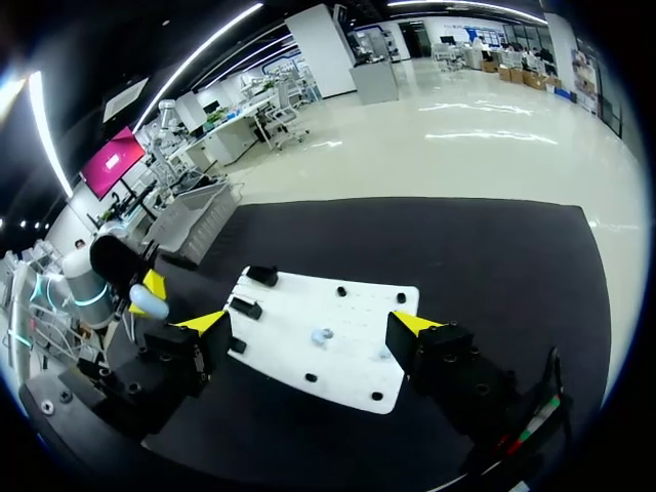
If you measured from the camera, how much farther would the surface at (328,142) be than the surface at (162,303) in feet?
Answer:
Depth difference is 7.9 ft.
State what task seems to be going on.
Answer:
A two-armed robot seems to be getting ready to handle small parts on a white board.
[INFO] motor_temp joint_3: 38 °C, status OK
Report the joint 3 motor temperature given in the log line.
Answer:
The joint 3 motor temperature is 38 °C.
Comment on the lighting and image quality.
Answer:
The scene is brightly lit by ceiling strip lights, with strong fisheye distortion and dark corners.
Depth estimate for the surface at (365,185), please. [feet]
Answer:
Depth: 5.6 ft.
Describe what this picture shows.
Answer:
A wide fisheye view shows two black grippers with yellow parts over a white board on a black table, with a bright open office or lab space behind.
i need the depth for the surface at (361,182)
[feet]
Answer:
5.7 ft, roughly.
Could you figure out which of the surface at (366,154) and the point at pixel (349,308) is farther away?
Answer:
The surface at (366,154) sits farther back.
